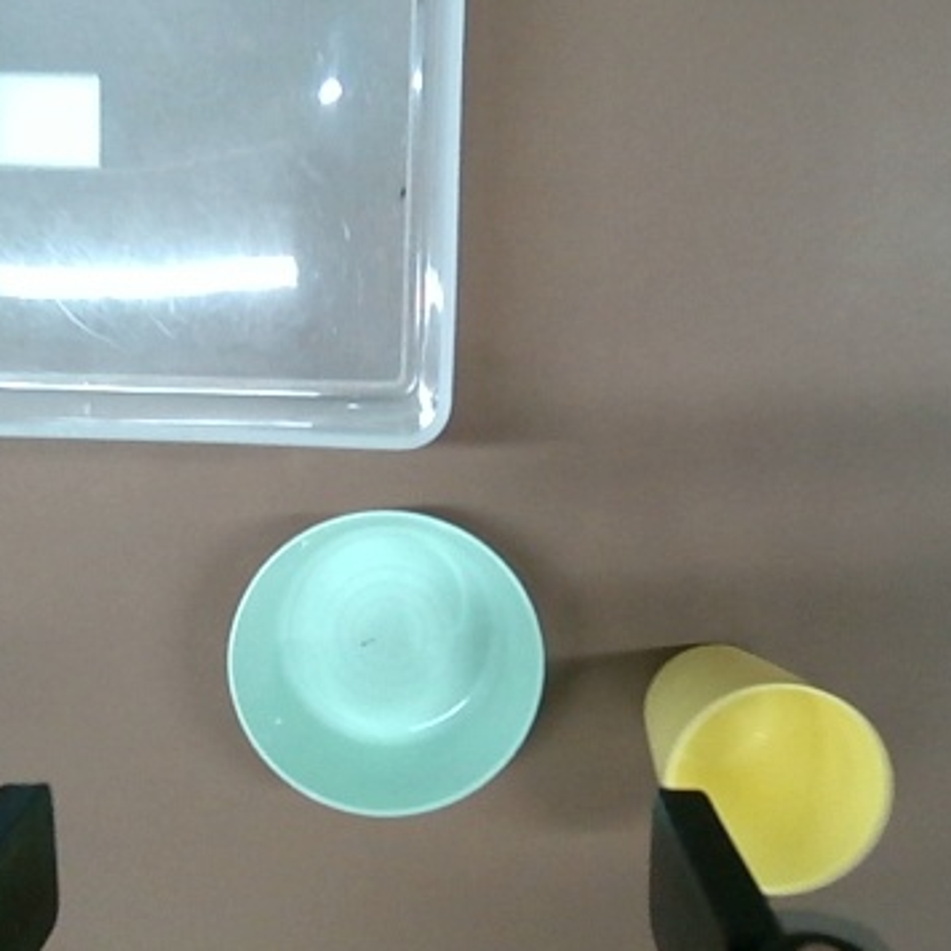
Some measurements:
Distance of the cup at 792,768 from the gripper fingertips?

0.289 metres

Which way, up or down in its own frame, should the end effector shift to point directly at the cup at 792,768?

down

